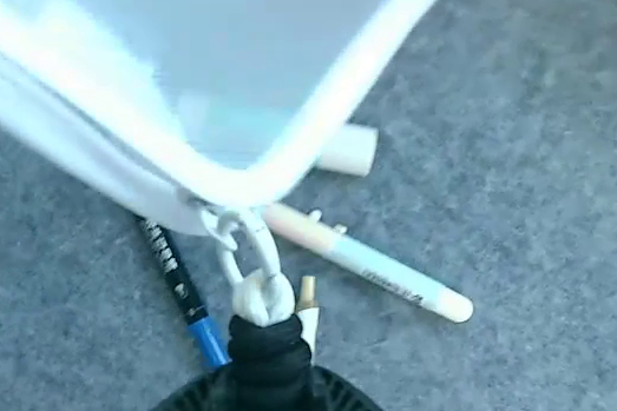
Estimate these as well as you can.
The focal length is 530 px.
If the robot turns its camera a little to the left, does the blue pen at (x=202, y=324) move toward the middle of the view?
yes

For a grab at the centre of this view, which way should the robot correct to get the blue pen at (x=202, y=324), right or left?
left

